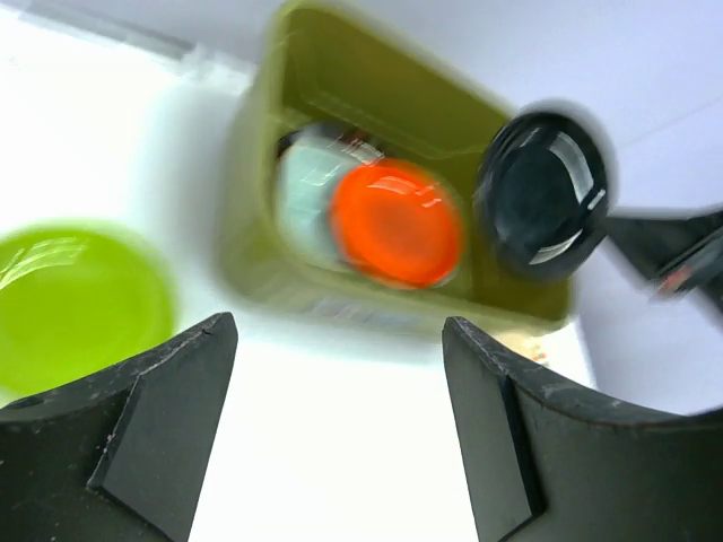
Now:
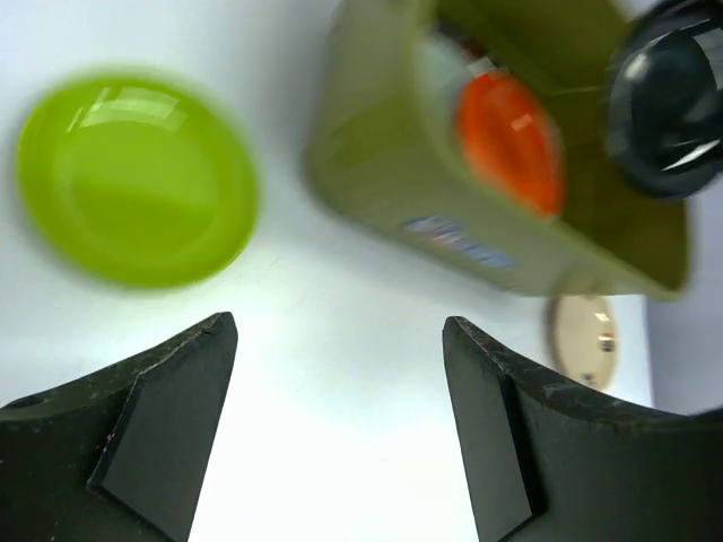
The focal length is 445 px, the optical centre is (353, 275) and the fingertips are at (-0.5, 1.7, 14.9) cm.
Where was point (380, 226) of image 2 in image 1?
[295, 308]
